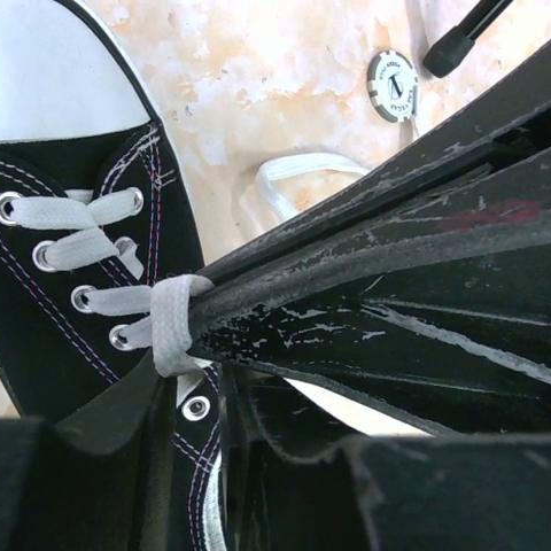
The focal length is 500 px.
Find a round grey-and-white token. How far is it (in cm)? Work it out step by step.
Position in the image: (393, 79)
Endpoints: (393, 51), (393, 122)
Size in pixels = 122 - 51 = 71 px
Physical size ≈ 4.0 cm
Depth = focal length × physical size / size in pixels = 500 × 4.0 / 71 = 28.2 cm
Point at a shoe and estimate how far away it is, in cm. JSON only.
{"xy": [51, 206], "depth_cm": 14.0}
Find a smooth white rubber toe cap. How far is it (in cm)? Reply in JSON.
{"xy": [31, 79], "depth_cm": 14.4}
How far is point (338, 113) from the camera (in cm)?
26.0
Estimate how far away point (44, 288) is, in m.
0.148
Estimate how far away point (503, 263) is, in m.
0.075
